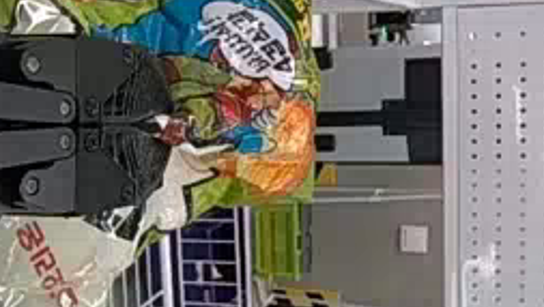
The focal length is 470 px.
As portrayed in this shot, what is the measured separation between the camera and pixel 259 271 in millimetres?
2000

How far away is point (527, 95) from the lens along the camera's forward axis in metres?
0.46

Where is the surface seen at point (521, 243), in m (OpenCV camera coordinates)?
(0.269, 0.098, 0.479)

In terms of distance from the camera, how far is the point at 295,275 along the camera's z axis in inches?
76.97

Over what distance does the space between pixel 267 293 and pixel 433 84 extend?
130.2 centimetres

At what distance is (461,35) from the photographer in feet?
1.53

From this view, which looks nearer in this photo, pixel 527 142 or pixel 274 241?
pixel 527 142

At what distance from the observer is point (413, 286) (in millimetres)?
2173

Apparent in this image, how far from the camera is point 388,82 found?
2192mm

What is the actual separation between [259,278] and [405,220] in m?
0.72

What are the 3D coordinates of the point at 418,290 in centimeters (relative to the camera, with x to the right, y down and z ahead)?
(69.2, 65.0, 216.7)

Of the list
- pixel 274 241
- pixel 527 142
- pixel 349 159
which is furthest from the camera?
pixel 349 159

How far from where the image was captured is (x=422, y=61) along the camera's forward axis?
1.45m

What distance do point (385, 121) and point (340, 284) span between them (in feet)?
3.82

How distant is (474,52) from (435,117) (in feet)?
3.00

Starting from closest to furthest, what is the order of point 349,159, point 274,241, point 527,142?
point 527,142
point 274,241
point 349,159

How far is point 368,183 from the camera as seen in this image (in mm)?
2220

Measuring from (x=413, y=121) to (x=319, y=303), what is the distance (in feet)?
4.30

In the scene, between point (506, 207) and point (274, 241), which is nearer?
point (506, 207)

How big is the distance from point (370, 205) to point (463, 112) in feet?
5.84

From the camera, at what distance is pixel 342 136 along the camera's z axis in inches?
88.78

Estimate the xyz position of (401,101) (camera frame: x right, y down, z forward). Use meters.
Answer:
(0.394, -0.157, 1.378)
